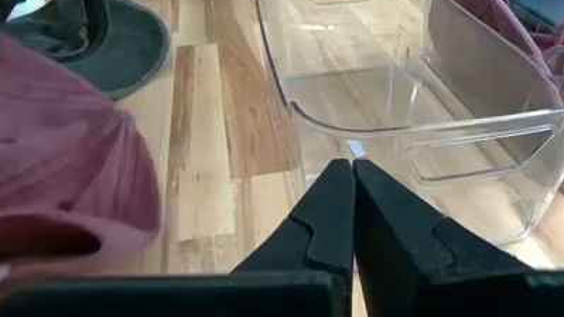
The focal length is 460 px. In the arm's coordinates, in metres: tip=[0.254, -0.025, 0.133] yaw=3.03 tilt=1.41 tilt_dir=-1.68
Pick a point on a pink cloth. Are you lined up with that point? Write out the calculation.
Pink cloth: at (4, 190)
Going straight down, the gripper lands: below the picture
Offset right in the picture ~ -0.195 m
Offset up in the picture ~ 0.119 m
Picture right, in the arm's axes = (cos(yaw), sin(yaw)) = (cos(3.03), sin(3.03)) = (-0.994, 0.111)
Picture up, in the arm's axes = (-sin(yaw), cos(yaw)) = (-0.111, -0.994)
Move = offset right * picture right + offset up * picture up = -0.195 * (-0.994, 0.111) + 0.119 * (-0.111, -0.994) = (0.181, -0.140) m
Target = tip + move = (0.254, -0.025) + (0.181, -0.140) = (0.435, -0.165) m
Distance to move = sqrt(0.181**2 + (-0.140)**2) = 0.229 m
Lined up (within 0.02 m)? 0.229 >= 0.02, so no
